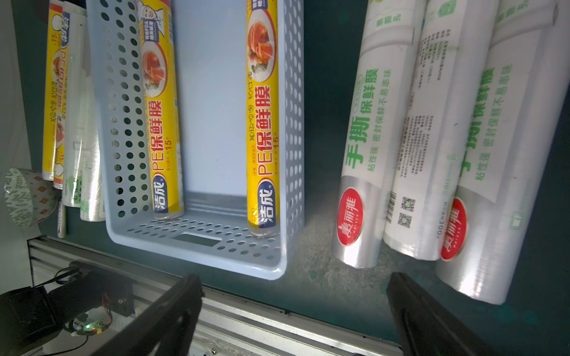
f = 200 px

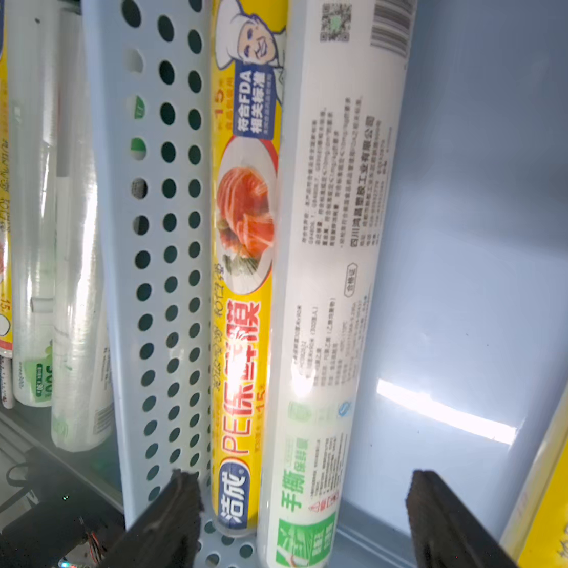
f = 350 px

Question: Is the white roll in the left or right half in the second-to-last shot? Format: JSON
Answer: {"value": "right"}

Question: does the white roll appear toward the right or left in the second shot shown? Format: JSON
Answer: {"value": "left"}

